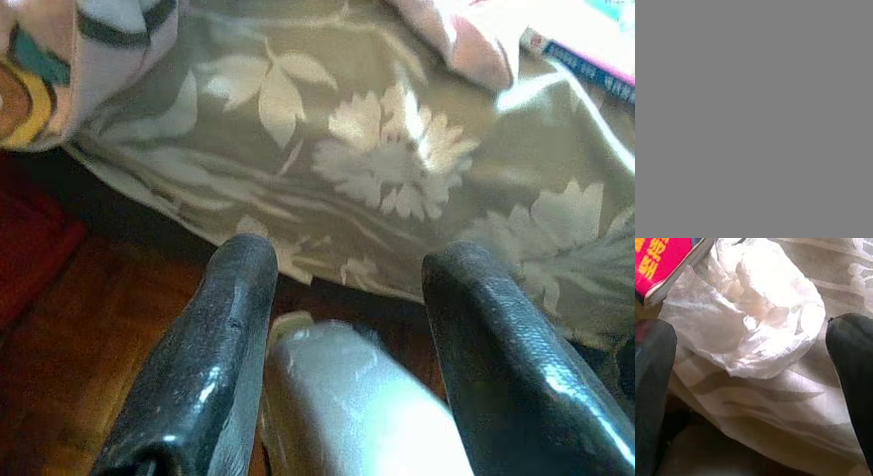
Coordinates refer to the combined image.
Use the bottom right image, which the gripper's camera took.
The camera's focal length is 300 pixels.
Query: Is the crumpled white tissue at (x=749, y=317)'s width under 7.5 centimeters?
Result: Yes
